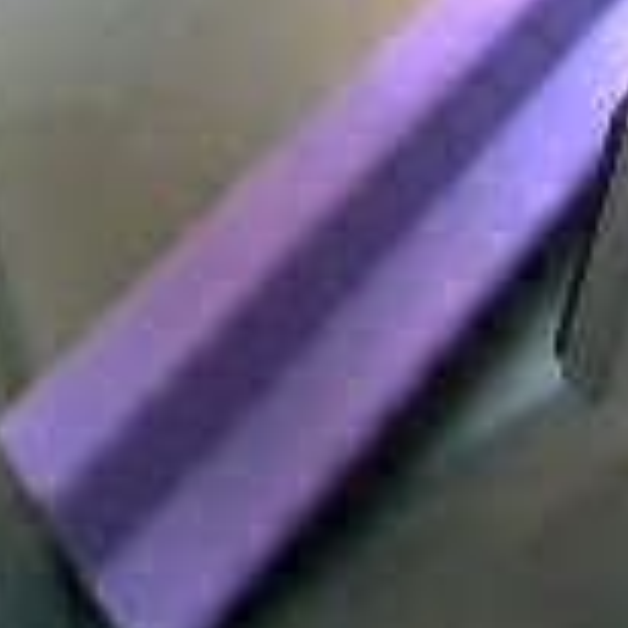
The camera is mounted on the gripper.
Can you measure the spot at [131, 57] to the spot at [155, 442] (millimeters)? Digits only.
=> 99
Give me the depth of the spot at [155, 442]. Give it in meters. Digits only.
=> 0.147
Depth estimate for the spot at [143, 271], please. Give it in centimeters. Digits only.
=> 19.8
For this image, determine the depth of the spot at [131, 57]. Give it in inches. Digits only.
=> 8.8
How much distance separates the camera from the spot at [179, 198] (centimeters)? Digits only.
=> 20.5
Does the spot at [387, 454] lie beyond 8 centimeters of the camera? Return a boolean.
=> True
